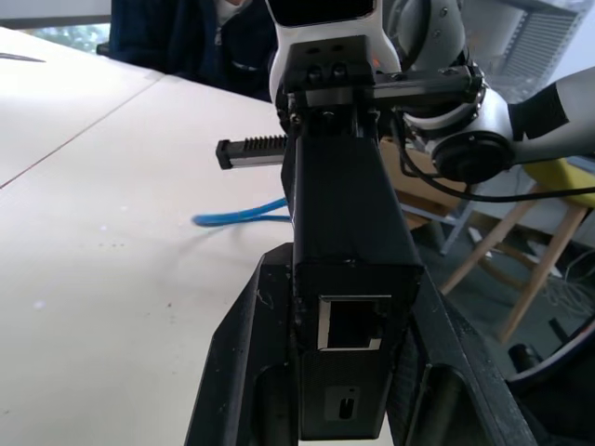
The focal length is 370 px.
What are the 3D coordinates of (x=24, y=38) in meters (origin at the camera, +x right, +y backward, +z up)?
(-0.513, -0.678, 0.348)

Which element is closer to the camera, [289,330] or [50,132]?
[289,330]

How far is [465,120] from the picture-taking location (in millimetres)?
287

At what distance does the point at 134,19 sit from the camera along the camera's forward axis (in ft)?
2.476

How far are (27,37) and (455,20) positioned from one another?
795mm

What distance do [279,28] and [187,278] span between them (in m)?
0.204

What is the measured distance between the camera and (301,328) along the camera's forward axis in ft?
0.216

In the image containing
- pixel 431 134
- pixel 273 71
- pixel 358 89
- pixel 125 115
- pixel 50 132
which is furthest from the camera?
pixel 125 115

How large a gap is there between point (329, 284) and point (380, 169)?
0.036 metres

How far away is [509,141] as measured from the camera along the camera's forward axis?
30.2 cm

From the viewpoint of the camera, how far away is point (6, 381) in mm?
198

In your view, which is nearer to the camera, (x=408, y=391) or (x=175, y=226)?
(x=408, y=391)

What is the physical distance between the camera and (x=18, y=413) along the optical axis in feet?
0.614

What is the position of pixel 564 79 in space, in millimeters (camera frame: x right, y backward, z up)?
(215, -294, 118)

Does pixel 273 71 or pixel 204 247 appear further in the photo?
pixel 204 247

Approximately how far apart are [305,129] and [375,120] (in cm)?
2.6

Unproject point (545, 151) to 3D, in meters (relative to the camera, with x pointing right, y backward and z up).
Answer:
(0.203, -0.301, 0.060)

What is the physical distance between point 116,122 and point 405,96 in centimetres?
45.5

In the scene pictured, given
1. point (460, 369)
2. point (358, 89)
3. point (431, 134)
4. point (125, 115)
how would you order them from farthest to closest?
1. point (125, 115)
2. point (431, 134)
3. point (358, 89)
4. point (460, 369)

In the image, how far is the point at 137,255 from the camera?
0.298 m

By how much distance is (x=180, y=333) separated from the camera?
0.250 meters

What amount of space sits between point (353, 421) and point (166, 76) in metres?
0.777

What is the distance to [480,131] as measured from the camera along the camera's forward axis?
0.959 ft
